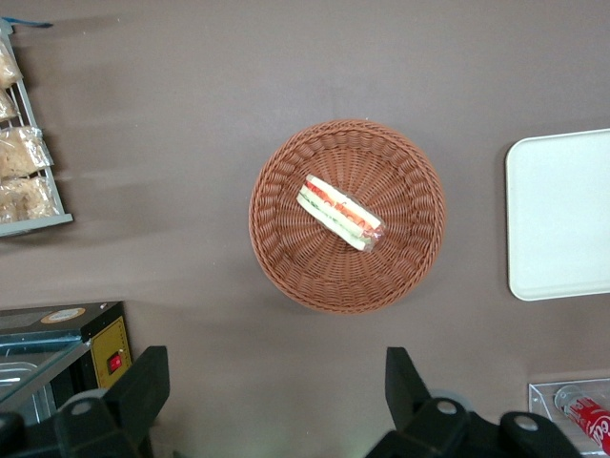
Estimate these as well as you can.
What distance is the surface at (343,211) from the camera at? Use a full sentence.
The distance from the camera to the surface at (343,211) comes out to 50.7 cm.
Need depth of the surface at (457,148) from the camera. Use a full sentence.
The surface at (457,148) appears at a camera distance of 58.2 cm.
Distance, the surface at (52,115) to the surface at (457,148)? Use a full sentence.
The surface at (52,115) and the surface at (457,148) sit about 64.7 cm from each other.
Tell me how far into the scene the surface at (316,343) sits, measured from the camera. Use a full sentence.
In camera coordinates, the surface at (316,343) has a depth of 64.4 cm.
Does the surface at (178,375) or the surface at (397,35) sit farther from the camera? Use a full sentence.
In this photo, of the surface at (178,375) and the surface at (397,35), the more distant one is the surface at (178,375).
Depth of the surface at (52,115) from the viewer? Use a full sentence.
The estimated depth of the surface at (52,115) from the camera is 59.0 cm.
